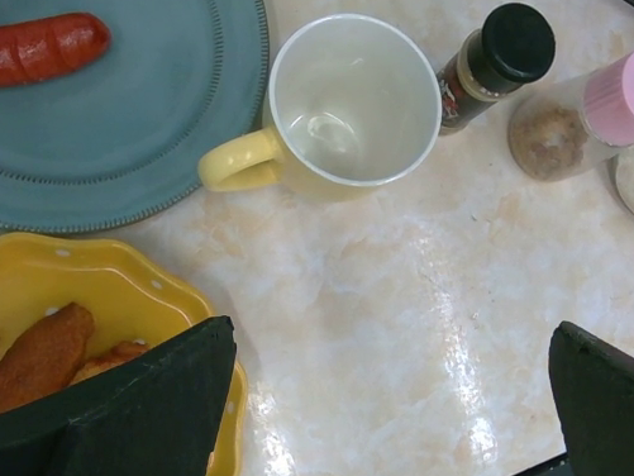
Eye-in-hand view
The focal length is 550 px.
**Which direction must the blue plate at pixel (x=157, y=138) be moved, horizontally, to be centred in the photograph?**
Right.

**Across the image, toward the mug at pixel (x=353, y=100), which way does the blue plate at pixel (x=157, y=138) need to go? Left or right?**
Right.

